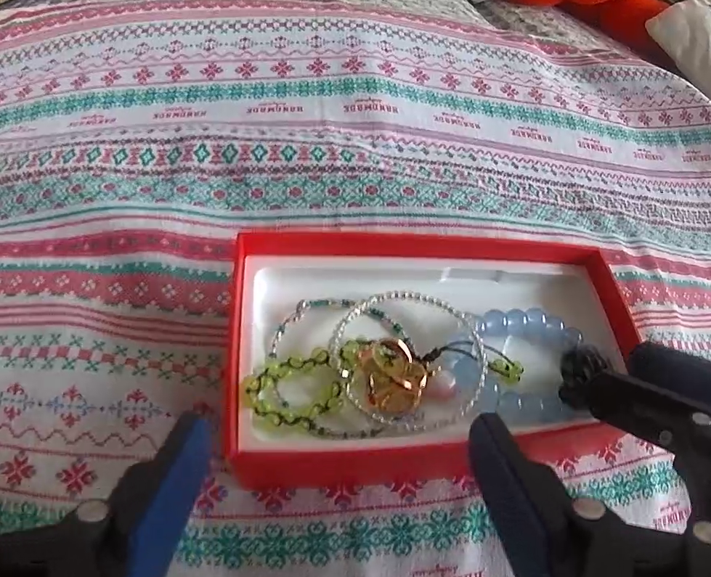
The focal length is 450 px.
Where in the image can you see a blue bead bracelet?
(521,319)

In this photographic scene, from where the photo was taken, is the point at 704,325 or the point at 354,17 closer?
the point at 704,325

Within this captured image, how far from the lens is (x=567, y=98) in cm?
36.7

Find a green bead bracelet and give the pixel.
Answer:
(285, 390)

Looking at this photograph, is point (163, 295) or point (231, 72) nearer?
point (163, 295)

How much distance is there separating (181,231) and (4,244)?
112mm

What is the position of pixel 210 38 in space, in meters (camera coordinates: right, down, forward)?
(-0.119, -0.212, 0.319)

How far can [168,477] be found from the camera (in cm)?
8.3

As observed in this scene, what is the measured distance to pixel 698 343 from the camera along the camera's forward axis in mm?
245

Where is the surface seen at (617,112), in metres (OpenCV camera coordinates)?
(0.272, -0.184, 0.379)

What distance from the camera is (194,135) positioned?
0.26m

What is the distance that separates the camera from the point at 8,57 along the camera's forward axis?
281 mm

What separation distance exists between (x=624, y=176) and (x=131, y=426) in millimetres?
415

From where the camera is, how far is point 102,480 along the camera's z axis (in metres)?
0.14

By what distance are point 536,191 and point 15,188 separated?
1.155 ft

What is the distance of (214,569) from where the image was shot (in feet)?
0.47

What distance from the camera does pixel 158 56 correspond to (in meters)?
0.30

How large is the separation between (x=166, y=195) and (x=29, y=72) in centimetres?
23.5

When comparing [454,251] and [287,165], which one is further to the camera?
[287,165]
